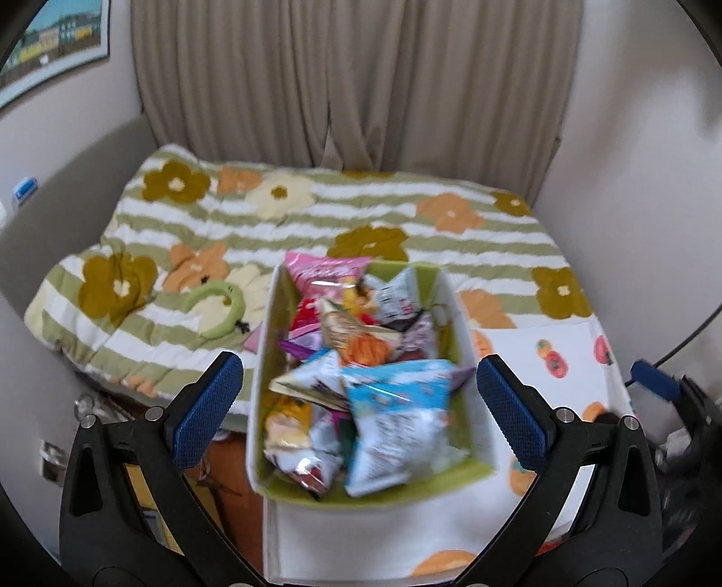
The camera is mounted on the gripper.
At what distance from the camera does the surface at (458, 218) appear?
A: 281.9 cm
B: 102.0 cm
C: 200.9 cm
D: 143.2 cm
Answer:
B
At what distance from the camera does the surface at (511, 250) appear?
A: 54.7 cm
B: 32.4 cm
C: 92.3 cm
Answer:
C
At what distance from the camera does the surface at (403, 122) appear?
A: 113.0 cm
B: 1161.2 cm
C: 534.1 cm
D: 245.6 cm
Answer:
A
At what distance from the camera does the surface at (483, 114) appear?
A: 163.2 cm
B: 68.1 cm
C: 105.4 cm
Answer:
C
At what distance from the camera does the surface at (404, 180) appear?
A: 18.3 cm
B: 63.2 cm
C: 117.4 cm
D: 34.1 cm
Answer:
C
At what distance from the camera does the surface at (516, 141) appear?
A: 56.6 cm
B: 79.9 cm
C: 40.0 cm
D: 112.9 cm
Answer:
D
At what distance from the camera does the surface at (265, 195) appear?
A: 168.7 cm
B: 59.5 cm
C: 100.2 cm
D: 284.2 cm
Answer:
C
